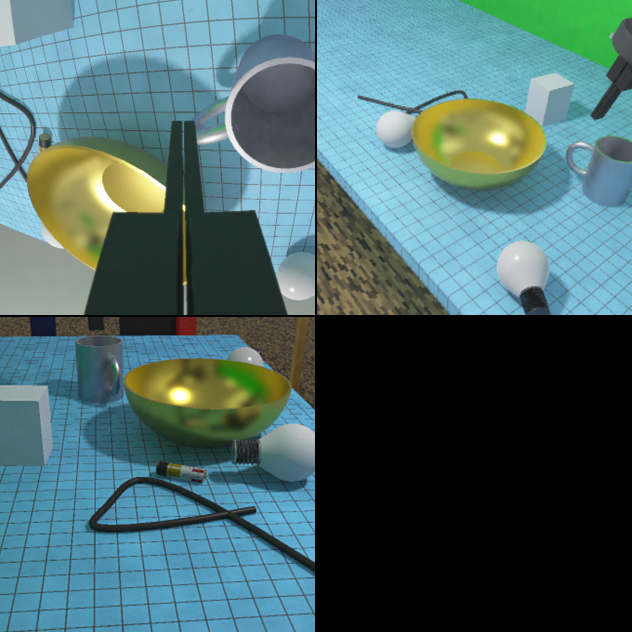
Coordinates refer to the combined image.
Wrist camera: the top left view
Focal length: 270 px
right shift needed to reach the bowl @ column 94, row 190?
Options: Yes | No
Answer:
No
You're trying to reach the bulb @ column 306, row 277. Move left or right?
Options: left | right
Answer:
right
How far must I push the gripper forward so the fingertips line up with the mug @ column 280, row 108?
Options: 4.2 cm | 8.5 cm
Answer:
8.5 cm
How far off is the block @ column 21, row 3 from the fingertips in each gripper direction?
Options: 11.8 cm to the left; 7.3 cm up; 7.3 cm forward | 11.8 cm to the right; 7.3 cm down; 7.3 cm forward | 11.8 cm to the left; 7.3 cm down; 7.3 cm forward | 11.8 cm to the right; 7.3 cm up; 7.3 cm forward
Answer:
11.8 cm to the left; 7.3 cm up; 7.3 cm forward
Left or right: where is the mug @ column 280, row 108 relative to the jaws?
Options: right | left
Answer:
right
